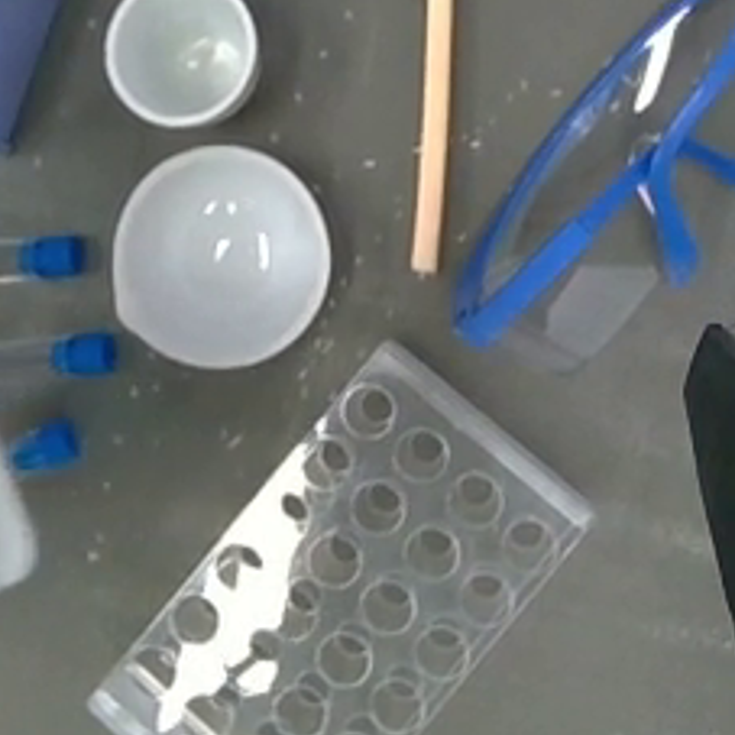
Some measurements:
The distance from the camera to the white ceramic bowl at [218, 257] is 384 mm.
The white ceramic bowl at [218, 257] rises 21 mm from the table.
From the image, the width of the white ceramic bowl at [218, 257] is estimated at 65 mm.
